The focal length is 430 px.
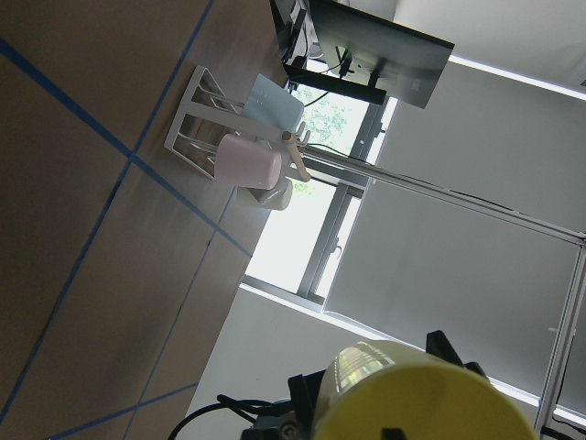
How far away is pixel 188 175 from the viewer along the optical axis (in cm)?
72.1

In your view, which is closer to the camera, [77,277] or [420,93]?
[77,277]

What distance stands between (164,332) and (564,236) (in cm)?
110.8

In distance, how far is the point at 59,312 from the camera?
521 mm

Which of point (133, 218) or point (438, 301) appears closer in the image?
point (133, 218)

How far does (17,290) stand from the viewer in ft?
1.45

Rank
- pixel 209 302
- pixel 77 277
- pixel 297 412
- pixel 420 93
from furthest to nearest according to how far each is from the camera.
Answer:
pixel 420 93 > pixel 209 302 > pixel 77 277 > pixel 297 412

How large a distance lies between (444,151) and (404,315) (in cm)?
103.5

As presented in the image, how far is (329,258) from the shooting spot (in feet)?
8.82

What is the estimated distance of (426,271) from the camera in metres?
2.46

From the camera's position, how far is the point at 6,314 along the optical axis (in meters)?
0.44

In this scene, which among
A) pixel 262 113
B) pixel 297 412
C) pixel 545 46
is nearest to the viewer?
pixel 297 412

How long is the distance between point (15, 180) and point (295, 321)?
209.8cm

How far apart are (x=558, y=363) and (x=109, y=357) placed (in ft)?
3.67

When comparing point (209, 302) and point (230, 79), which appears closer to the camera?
point (230, 79)

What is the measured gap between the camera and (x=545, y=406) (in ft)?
3.68

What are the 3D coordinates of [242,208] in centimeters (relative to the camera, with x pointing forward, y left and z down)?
(106.2, 12.8, -3.5)

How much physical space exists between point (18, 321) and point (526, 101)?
288.1cm

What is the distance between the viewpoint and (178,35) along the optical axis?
0.56 m

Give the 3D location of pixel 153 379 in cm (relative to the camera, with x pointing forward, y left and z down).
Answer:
(89.1, 29.3, 32.8)

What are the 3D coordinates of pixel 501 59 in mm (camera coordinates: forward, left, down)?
(2498, -1222, -960)

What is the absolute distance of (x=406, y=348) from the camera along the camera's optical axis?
25.7cm

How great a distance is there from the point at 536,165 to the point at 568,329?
1675mm
